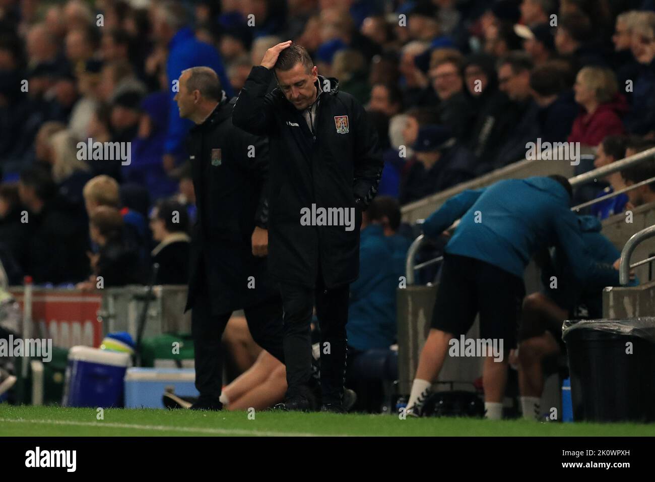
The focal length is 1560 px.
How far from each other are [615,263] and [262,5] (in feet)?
37.5

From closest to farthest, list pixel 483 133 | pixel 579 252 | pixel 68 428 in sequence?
pixel 68 428 < pixel 579 252 < pixel 483 133

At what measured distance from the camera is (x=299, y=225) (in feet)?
30.9

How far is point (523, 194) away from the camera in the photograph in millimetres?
10797

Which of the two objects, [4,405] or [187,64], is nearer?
[4,405]

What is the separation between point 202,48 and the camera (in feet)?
54.8

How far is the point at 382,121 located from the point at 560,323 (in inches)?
199

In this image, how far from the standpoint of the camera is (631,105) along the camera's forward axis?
1438 cm

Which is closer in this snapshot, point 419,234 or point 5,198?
point 419,234

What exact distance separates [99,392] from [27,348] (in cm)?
199

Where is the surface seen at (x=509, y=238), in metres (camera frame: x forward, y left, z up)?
(10.64, -1.24, 0.02)

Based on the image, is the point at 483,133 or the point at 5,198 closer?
the point at 483,133

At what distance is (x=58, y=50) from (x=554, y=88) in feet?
40.2

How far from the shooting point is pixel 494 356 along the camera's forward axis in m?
10.8

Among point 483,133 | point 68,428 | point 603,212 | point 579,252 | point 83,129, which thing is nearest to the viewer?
point 68,428

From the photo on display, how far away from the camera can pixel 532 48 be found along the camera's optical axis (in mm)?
15719

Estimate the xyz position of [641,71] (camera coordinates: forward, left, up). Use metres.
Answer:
(14.23, -2.85, 1.54)

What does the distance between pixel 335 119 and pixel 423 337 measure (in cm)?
337

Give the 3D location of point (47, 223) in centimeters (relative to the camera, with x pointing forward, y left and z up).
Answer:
(1761, 315, 20)

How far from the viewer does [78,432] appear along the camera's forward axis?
27.6 ft

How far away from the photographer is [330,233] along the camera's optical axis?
9.41m

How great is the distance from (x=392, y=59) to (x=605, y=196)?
5792 mm
